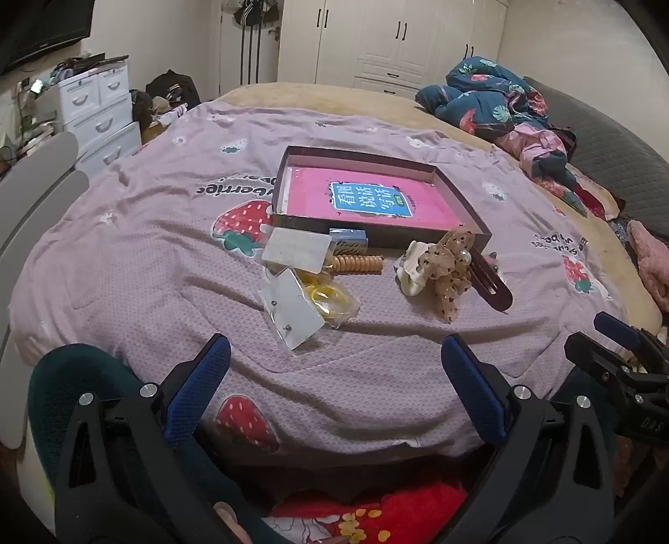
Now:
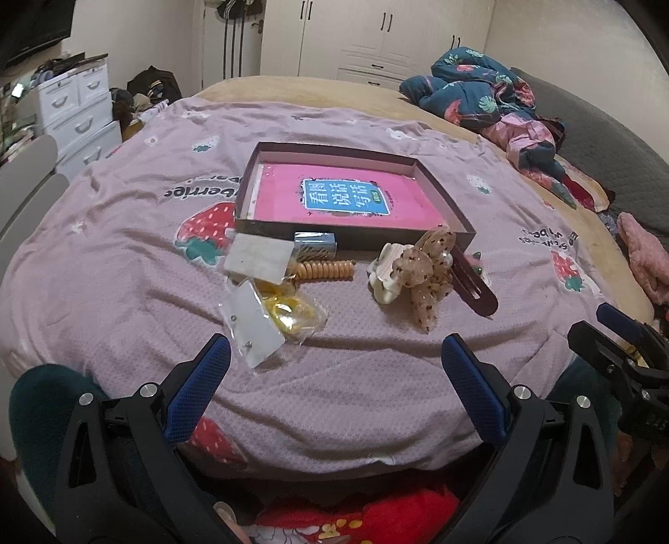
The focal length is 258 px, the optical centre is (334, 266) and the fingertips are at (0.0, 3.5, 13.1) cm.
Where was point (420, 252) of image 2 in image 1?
[444, 248]
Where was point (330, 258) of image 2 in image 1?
[361, 253]
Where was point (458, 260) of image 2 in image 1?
[476, 259]
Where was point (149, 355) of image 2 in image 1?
[187, 337]
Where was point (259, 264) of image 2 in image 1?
[299, 255]
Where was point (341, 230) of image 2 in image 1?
[370, 228]
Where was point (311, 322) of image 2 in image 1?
[346, 309]
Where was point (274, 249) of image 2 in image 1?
[313, 242]
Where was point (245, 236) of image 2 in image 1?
[283, 230]
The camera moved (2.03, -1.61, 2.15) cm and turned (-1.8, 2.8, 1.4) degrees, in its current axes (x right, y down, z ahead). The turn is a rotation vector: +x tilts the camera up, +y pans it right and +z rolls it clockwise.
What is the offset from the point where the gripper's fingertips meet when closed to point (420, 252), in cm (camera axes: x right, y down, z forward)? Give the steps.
Match in image 1: (444, 248)
Lens distortion: too large to triangulate
Depth: about 23.3 cm
Right of the camera: about 8.1 cm
Down from the camera: about -1.4 cm
From the fingertips = (right, down, depth) - fingertips = (8.1, -1.4, 23.3) - (0.0, 3.5, 13.1) = (8.1, -4.9, 10.2) cm
Between the fingers? no
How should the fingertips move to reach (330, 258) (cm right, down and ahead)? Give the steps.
Match in image 1: (361, 253)
Lens distortion: small
Corrected for the turn = (361, 253) rotated by (1.8, -2.8, -1.4) degrees = (348, 244)
Shift in x = 348 - 330 = 18 px
Pixels from centre = 348 - 334 = 14 px
Depth = (focal length * move right - pixels from centre * move ahead) / shift = (258 * 2.03 - 14 * 2.15) / 18 = (523.74 - 30.1) / 18 = 493.64 / 18 = 27.4 cm
Right of the camera = (x - centre x) * depth / focal length = (330 - 334) * 27.4 / 258 = -0.4 cm
Down from the camera = (y - centre y) * depth / focal length = (258 - 266) * 27.4 / 258 = -0.8 cm
From the fingertips = (right, down, depth) - fingertips = (-0.4, -0.8, 27.4) - (0.0, 3.5, 13.1) = (-0.4, -4.3, 14.3) cm
Between the fingers? no
